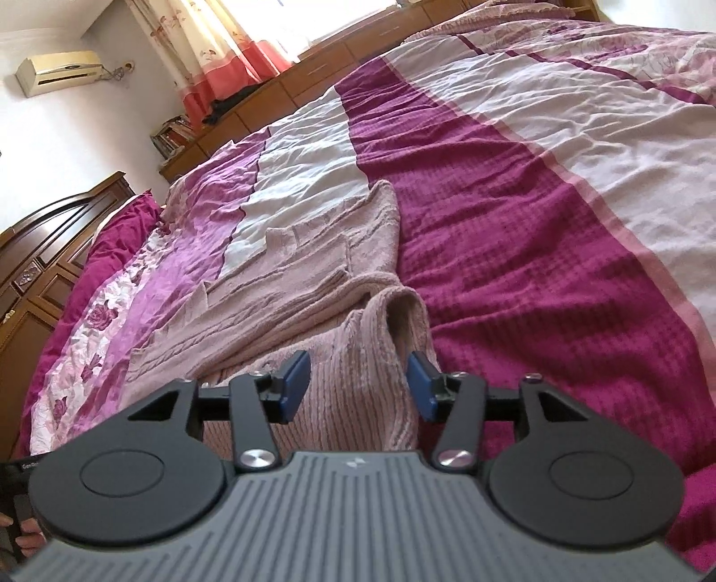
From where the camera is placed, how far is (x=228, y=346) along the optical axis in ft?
1.024

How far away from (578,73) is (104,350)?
1138 mm

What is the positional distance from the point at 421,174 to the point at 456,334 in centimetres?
23.7

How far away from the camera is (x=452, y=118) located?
1.533 ft

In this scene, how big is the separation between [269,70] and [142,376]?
2.450 m

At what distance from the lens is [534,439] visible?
2.22 inches

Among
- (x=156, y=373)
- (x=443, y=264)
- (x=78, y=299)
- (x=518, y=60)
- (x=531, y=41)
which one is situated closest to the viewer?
(x=443, y=264)

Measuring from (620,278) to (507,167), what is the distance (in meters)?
0.176

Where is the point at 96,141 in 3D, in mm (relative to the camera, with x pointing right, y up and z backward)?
(-1865, 987, -1697)

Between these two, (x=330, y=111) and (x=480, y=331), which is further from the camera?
(x=330, y=111)

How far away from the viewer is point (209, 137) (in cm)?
221.4

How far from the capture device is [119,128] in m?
1.975

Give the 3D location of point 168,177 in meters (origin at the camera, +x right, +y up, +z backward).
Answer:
(-1.550, 0.836, -2.352)

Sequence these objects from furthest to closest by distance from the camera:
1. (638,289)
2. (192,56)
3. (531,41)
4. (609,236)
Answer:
1. (192,56)
2. (531,41)
3. (609,236)
4. (638,289)

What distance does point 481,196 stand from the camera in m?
0.286

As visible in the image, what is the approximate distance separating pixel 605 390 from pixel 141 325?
713mm

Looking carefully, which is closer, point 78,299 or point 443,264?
point 443,264

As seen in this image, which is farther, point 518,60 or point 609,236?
point 518,60

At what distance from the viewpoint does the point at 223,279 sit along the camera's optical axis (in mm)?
486

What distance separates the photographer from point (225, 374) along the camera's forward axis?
0.302 meters

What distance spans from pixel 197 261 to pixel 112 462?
0.700 m

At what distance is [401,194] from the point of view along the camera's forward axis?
14.53 inches

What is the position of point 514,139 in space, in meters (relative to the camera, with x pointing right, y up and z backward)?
(0.172, 0.153, -0.313)
